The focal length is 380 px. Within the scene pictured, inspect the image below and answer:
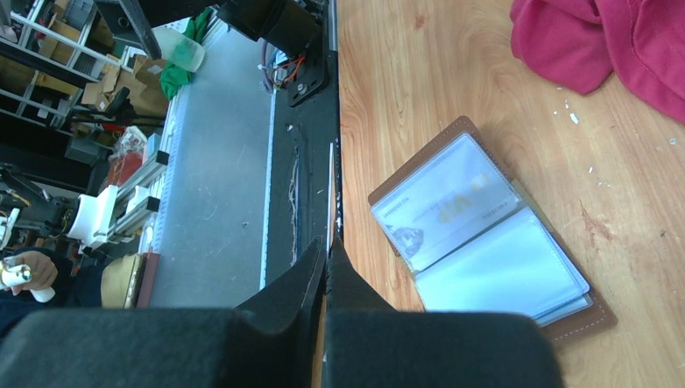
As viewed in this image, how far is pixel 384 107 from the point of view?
379 mm

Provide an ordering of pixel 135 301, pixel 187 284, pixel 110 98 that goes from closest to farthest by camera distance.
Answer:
pixel 187 284 → pixel 135 301 → pixel 110 98

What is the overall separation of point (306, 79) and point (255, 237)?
0.697 ft

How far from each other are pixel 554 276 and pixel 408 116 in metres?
0.193

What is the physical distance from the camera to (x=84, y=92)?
4.078 metres

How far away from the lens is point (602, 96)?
9.33 inches

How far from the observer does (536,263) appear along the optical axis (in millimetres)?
221

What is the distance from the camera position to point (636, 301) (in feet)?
0.640

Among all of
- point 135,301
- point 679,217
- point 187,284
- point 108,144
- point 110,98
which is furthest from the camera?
point 108,144

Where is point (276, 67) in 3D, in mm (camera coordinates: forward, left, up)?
(565, 99, 189)

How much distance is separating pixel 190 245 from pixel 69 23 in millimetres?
4337

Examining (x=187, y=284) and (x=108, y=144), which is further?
(x=108, y=144)

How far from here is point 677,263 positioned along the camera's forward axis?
0.618 ft

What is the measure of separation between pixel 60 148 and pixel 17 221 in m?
4.005

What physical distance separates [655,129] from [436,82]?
0.560 ft

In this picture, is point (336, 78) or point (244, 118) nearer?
point (336, 78)

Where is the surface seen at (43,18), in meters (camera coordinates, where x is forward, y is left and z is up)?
(3.578, 2.860, 1.676)

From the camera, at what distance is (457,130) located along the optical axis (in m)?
0.264

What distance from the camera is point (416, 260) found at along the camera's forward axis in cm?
28.1

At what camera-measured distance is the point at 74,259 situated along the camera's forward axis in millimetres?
971

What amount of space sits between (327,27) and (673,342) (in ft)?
1.539

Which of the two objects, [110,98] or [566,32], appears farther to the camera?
[110,98]

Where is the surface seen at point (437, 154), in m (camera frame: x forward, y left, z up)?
(0.267, -0.067, 0.028)
